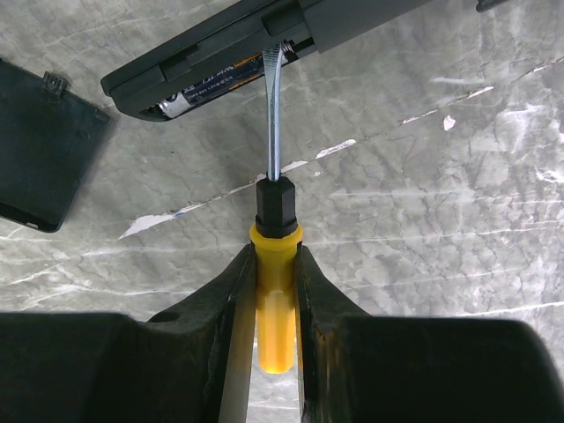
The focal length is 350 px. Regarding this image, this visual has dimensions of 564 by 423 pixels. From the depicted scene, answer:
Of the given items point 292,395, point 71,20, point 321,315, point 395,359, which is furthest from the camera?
point 292,395

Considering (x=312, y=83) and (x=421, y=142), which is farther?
(x=421, y=142)

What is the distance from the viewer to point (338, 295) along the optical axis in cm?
9.0

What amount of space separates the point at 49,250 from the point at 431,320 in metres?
0.17

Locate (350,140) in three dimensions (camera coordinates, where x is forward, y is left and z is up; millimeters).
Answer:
(147, -26, 29)

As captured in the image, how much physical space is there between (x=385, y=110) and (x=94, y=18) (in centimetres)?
10.8

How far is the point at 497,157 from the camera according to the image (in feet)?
0.55

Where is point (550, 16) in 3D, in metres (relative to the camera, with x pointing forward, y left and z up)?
(0.132, -0.101, 0.074)

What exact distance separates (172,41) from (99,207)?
9.0 cm

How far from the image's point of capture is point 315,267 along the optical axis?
11.4 centimetres

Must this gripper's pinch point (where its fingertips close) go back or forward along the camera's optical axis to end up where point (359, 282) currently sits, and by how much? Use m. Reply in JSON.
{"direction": "forward", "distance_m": 0.051}

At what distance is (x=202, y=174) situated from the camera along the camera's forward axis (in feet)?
0.47

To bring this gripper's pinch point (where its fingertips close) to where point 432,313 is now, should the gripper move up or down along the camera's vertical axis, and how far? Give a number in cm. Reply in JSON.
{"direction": "down", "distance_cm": 5.1}

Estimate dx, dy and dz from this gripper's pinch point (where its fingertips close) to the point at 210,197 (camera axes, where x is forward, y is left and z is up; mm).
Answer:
(2, 29, 24)

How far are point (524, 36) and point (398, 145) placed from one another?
6.2 cm

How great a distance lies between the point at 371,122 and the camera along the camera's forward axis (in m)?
0.14

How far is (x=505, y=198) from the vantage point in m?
0.18

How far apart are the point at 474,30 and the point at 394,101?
38 mm

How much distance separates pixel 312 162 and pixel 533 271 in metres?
0.18

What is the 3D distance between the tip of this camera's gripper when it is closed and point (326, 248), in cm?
4.0

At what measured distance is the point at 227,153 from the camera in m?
0.14

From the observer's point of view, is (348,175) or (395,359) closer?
(395,359)

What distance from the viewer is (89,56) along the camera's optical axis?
11.3 centimetres

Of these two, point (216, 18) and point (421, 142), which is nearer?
point (216, 18)

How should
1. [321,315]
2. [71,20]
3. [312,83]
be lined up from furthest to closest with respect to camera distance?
[312,83] → [71,20] → [321,315]

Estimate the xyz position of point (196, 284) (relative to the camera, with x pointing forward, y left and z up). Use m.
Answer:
(0.178, 0.047, -0.038)

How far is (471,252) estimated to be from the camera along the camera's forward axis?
7.98 inches
